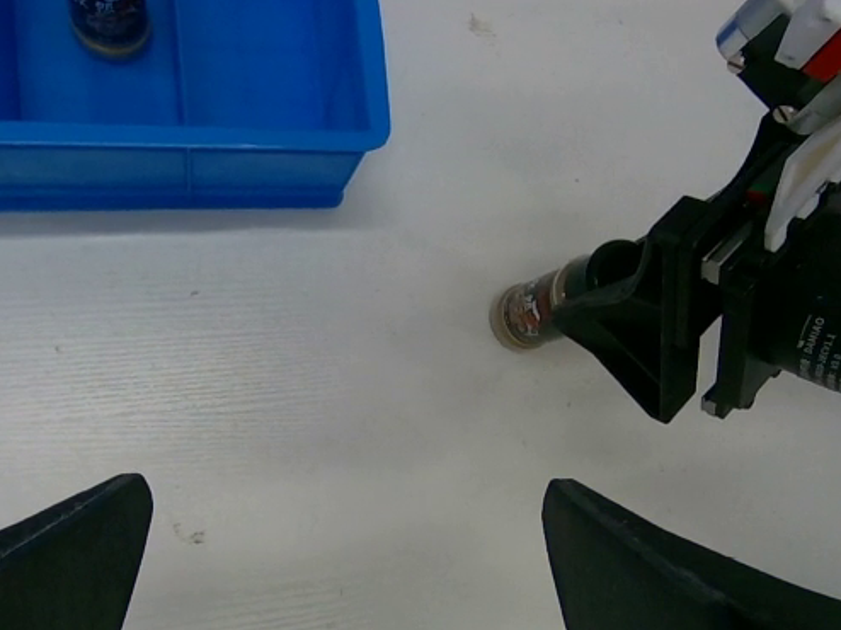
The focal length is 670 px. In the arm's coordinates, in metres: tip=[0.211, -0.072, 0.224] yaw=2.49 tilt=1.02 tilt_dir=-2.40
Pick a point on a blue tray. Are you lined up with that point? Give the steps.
Blue tray: pixel (254, 99)
Where the gripper would land if lowered vertically: (250, 487)
Gap right in the image ~ -0.003 m
Gap up in the image ~ 0.215 m
Image right, in the arm's axes = (cos(yaw), sin(yaw)) = (cos(2.49), sin(2.49)) = (-0.795, 0.606)
Image up, in the arm's axes = (-sin(yaw), cos(yaw)) = (-0.606, -0.795)
Move = gap right * image right + gap up * image up = -0.003 * (-0.795, 0.606) + 0.215 * (-0.606, -0.795) = (-0.128, -0.173) m
Target = tip + move = (0.211, -0.072) + (-0.128, -0.173) = (0.083, -0.245) m
Distance to move = sqrt((-0.128)**2 + (-0.173)**2) = 0.215 m
Lined up (within 0.02 m)? 0.215 >= 0.02, so no
